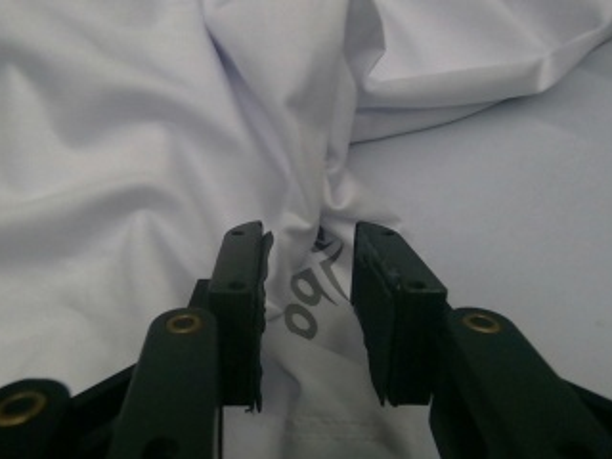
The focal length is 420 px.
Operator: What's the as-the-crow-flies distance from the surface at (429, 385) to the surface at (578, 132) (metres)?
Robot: around 0.129 metres
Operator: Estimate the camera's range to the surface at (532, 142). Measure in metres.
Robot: around 0.155 metres
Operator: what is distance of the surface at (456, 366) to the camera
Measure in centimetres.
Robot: around 6.4 centimetres
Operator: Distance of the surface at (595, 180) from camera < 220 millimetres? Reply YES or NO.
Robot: YES
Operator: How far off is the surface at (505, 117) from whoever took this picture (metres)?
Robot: around 0.159 metres
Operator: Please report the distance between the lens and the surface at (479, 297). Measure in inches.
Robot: around 5.0 inches
